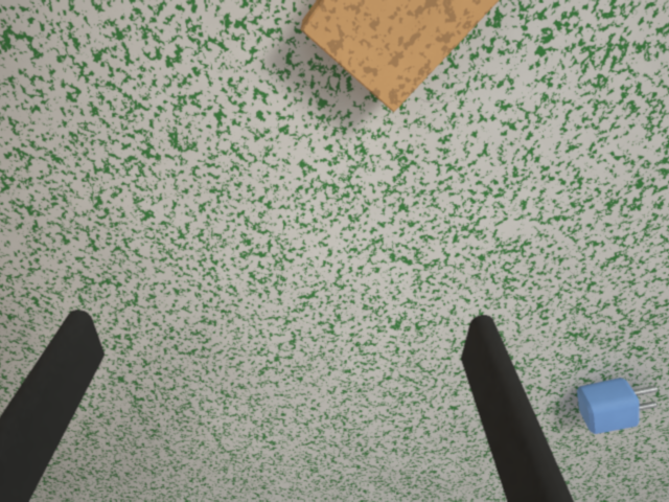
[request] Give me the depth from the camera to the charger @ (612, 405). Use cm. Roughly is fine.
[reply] Its depth is about 33 cm.
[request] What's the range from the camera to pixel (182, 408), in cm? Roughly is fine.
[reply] Close to 37 cm.
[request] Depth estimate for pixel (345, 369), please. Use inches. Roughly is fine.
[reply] Around 13 in.
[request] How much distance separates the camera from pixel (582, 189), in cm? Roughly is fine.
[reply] Somewhere near 26 cm.
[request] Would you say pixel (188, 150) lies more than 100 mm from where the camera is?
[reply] yes
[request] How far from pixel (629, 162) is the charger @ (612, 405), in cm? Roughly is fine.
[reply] I'd say 18 cm.
